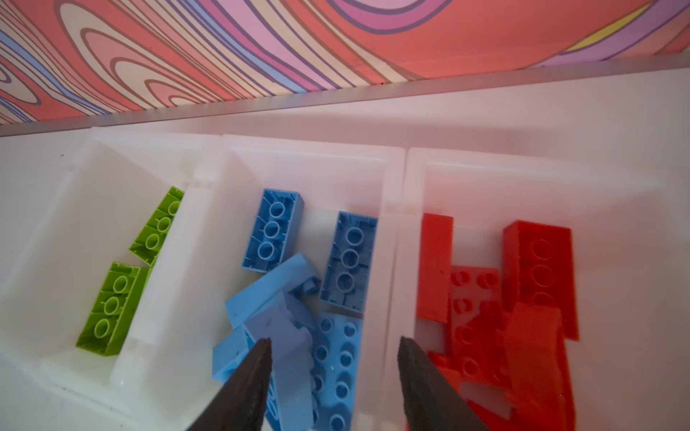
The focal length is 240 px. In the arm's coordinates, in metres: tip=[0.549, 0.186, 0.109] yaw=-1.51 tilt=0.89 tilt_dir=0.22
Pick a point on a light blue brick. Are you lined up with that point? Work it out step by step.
Light blue brick: at (293, 277)
Where the gripper would land, going straight down: (350, 340)
Offset right in the picture ≈ -0.037 m
Offset up in the picture ≈ 0.037 m
Picture right, in the arm's axes = (cos(yaw), sin(yaw)) = (cos(-1.51), sin(-1.51)) = (0.061, -0.998)
Picture up, in the arm's axes = (-sin(yaw), cos(yaw)) = (0.998, 0.061)
Move = offset right × picture right + offset up × picture up = -0.037 × (0.061, -0.998) + 0.037 × (0.998, 0.061) = (0.035, 0.039) m
Target = tip + move = (0.549, 0.186) + (0.035, 0.039) = (0.584, 0.225) m
Distance to move = √(0.035² + 0.039²) = 0.052 m
Lined up (within 0.02 m)? 0.052 ≥ 0.02, so no
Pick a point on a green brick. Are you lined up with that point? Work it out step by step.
Green brick: at (106, 328)
Where the gripper would land, going straight down: (350, 340)
Offset right in the picture ≈ -0.202 m
Offset up in the picture ≈ 0.007 m
Picture right, in the arm's axes = (cos(yaw), sin(yaw)) = (cos(-1.51), sin(-1.51)) = (0.061, -0.998)
Picture up, in the arm's axes = (-sin(yaw), cos(yaw)) = (0.998, 0.061)
Move = offset right × picture right + offset up × picture up = -0.202 × (0.061, -0.998) + 0.007 × (0.998, 0.061) = (-0.005, 0.202) m
Target = tip + move = (0.549, 0.186) + (-0.005, 0.202) = (0.544, 0.388) m
Distance to move = √((-0.005)² + 0.202²) = 0.202 m
Lined up (within 0.02 m)? 0.202 ≥ 0.02, so no
